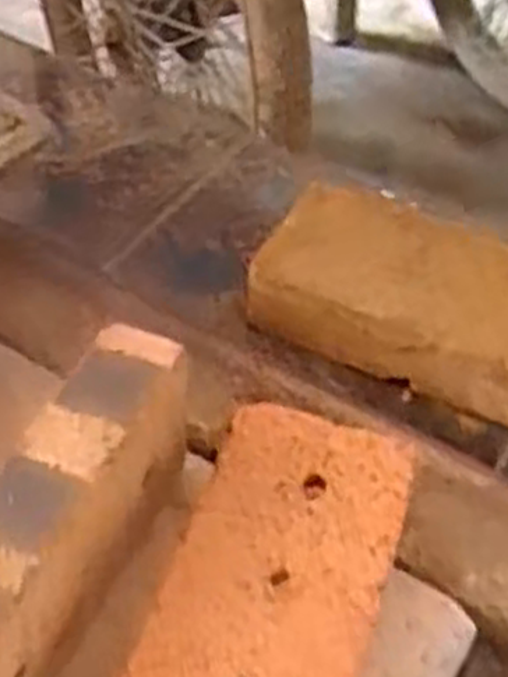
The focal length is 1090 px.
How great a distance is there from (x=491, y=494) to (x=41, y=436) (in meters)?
0.284

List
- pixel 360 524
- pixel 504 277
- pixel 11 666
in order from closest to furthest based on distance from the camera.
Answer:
pixel 11 666
pixel 360 524
pixel 504 277

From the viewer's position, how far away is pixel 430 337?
67.7cm

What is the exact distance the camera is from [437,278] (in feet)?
2.360

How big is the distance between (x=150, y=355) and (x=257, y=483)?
0.094 metres

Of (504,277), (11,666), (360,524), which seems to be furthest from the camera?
(504,277)

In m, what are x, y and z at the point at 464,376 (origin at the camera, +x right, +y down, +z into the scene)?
(0.129, 0.024, 0.681)

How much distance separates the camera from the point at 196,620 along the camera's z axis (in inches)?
21.41

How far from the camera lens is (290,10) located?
1.146 metres

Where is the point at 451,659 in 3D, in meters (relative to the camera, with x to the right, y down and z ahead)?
(0.108, 0.177, 0.602)

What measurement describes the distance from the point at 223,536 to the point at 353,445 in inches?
3.84

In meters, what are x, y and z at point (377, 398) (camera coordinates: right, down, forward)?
(0.080, 0.040, 0.716)

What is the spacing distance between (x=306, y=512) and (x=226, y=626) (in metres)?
0.085

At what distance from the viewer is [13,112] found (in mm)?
713

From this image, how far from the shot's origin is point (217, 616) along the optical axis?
54.9cm

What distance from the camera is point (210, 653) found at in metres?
0.533

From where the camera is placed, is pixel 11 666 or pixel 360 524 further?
pixel 360 524

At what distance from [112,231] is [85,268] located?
40 mm

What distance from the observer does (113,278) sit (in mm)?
798

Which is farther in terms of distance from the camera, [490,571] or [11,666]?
[490,571]

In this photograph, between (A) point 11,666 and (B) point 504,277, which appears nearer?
(A) point 11,666

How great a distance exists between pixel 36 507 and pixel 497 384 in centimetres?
30.2

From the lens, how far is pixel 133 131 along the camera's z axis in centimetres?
89.9
